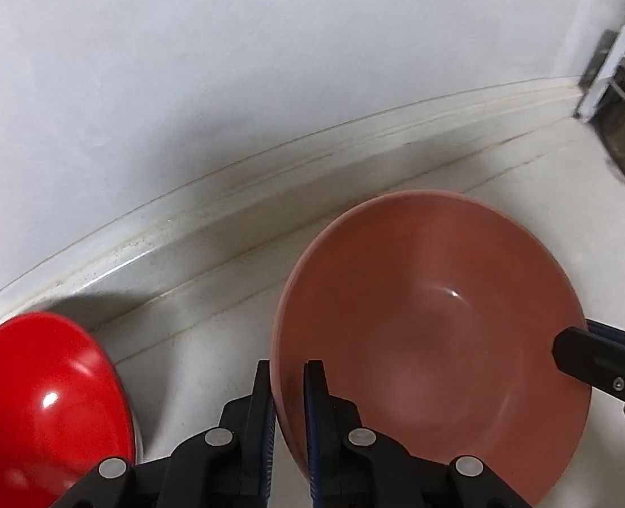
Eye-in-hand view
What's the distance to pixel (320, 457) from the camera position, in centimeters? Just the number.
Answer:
6.9
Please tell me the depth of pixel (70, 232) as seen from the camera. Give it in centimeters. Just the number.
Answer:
14.7
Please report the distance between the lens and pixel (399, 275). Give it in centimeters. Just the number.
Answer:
14.5
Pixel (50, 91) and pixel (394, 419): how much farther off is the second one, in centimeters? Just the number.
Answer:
4.1
